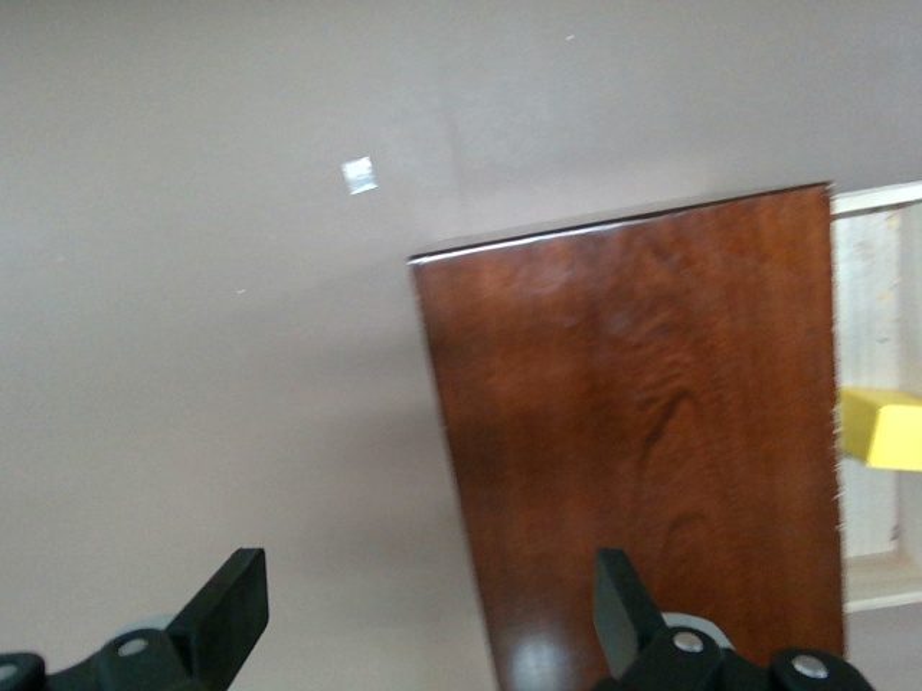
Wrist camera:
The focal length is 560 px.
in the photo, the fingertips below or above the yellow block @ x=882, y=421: Below
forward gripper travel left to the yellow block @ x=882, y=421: 237 mm
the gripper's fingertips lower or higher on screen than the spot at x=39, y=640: Higher
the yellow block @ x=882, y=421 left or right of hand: Right
